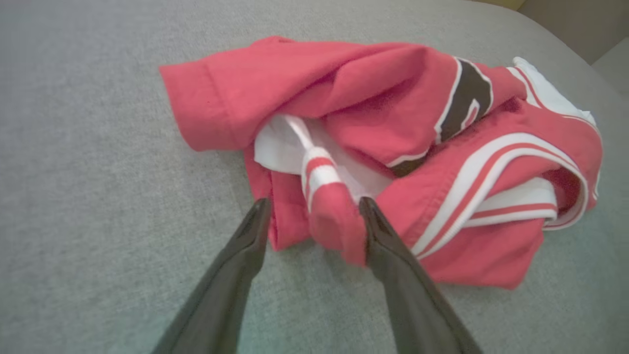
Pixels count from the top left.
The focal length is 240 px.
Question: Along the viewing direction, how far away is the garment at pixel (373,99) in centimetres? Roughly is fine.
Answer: 12

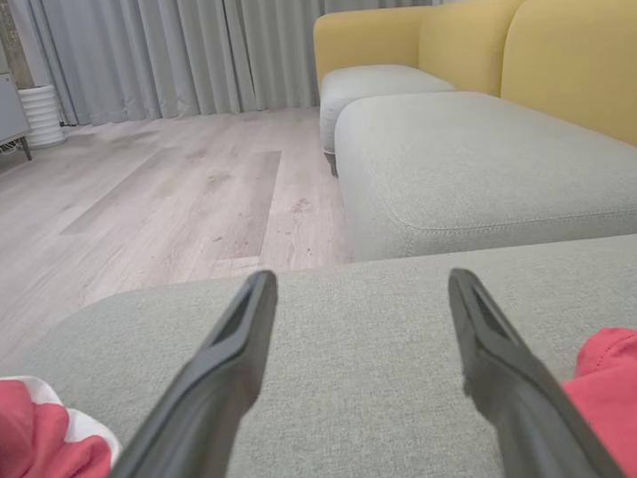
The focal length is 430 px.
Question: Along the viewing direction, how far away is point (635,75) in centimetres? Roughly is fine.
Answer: 84

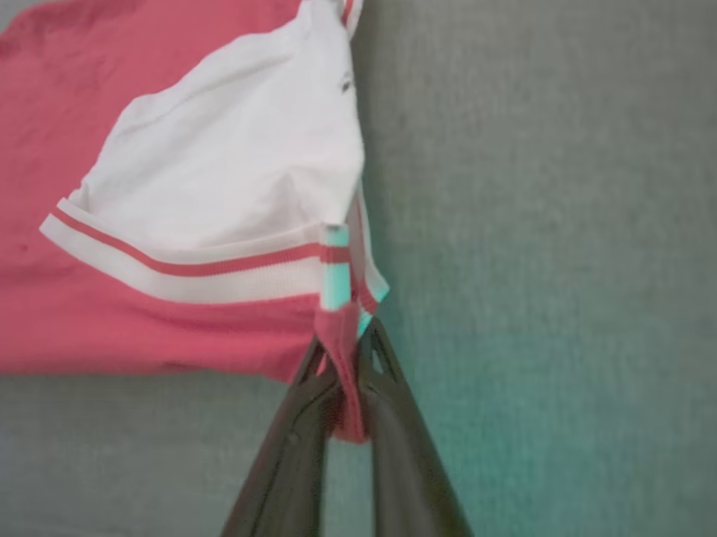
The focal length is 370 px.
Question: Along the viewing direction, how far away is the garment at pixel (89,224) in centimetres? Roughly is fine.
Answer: 16

